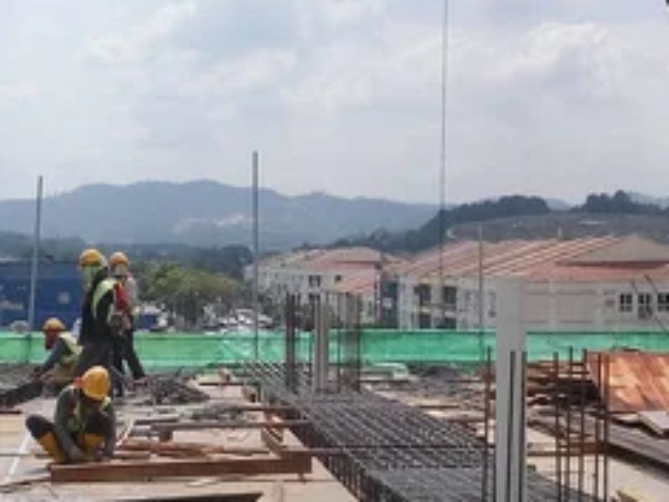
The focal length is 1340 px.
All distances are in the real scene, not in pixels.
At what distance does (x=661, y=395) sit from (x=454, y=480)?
7073mm

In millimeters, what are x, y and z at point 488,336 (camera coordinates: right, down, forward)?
(2510, 1397, 22087)

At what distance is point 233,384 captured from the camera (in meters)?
18.7

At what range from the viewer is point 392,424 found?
12219 millimetres

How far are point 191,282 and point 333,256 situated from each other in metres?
16.8

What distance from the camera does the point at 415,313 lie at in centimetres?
3493

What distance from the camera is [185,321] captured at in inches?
1954

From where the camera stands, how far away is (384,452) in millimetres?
10570

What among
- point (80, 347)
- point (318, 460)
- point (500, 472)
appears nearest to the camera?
point (500, 472)

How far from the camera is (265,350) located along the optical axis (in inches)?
866

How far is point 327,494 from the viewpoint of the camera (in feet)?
34.3

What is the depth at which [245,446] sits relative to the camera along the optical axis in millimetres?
12702

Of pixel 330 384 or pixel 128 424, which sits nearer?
pixel 128 424

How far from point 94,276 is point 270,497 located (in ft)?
16.9

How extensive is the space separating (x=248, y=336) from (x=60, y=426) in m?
13.0

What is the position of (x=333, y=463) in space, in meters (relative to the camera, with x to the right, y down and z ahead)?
(-0.01, 1.81, 11.38)

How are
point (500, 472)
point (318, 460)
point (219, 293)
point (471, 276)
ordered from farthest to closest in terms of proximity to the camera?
point (219, 293), point (471, 276), point (318, 460), point (500, 472)

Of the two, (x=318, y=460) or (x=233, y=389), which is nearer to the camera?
(x=318, y=460)

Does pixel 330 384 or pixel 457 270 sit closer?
pixel 330 384

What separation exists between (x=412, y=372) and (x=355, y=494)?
1022cm

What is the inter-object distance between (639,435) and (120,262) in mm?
6573

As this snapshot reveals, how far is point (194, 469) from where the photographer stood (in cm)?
1040

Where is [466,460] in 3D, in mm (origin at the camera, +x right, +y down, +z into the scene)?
(998, 1599, 10239)
